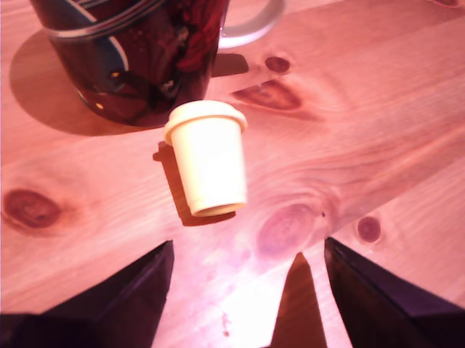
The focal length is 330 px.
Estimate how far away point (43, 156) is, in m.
0.147
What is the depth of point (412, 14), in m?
0.247
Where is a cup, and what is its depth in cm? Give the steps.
Pixel: (202, 130)
Opposite edges: (205, 100), (205, 215)
Span in pixels = 215 - 100 = 115 px
Actual span: about 4.8 cm
Distance = focal length * actual span / span in pixels = 330 * 4.8 / 115 = 13.8 cm
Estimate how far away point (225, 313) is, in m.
0.129
